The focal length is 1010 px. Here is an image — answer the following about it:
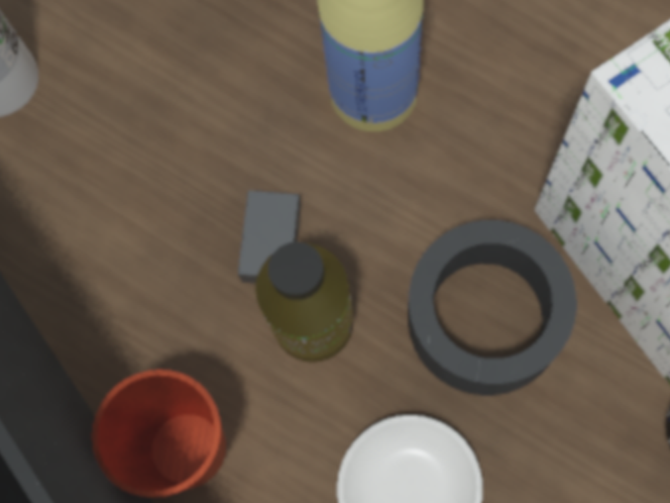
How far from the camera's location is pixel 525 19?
74.0 cm

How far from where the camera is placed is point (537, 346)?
620 millimetres

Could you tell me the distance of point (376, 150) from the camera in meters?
0.716

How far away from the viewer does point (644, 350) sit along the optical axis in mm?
660

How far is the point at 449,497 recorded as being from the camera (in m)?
0.637

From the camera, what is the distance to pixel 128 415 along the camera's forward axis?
61.1cm

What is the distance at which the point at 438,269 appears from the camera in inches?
25.11
